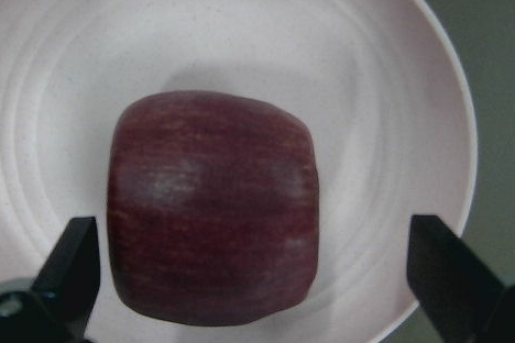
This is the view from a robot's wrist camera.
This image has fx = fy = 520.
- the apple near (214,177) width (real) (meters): 0.060
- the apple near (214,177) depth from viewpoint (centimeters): 14.1
